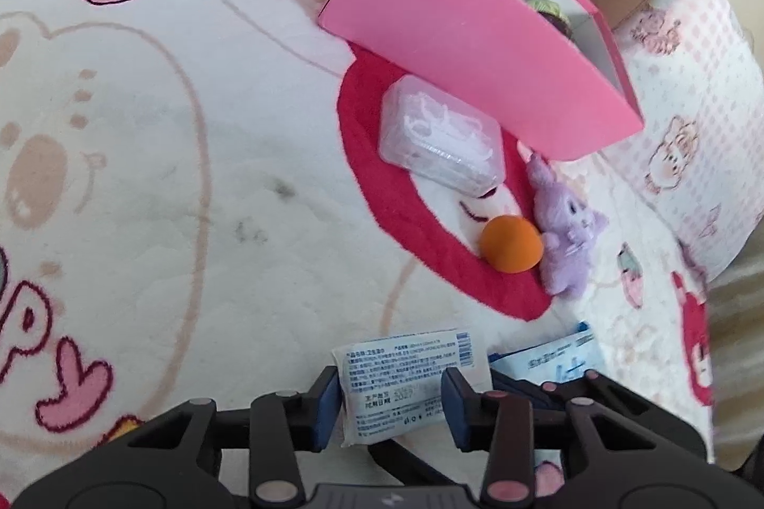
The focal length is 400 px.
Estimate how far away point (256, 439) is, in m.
0.07
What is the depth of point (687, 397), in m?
0.45
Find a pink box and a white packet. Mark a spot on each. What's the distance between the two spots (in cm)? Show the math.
Pink box: at (449, 22), depth ≈ 22.8 cm
White packet: at (390, 379), depth ≈ 15.1 cm
Offset in the image plane ≈ 22.3 cm
Depth offset = 22.8 − 15.1 = 7.7 cm
Total distance = √(offset in the image plane² + depth offset²) = √(22.3² + 7.7²) = 23.6 cm
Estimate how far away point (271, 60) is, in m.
0.21
